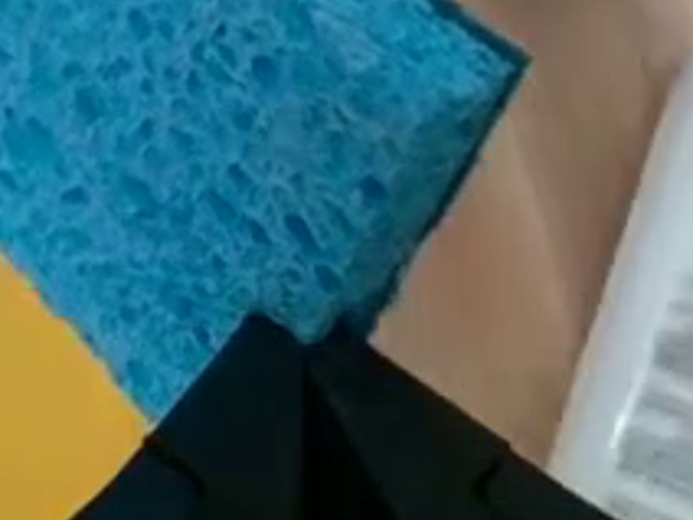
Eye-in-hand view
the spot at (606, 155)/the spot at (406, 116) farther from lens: the spot at (606, 155)
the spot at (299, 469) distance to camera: 7.8 cm
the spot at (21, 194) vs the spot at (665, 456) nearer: the spot at (21, 194)
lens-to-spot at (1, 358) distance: 27.1 cm
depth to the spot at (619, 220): 25.8 cm
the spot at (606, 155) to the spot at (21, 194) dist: 16.7 cm
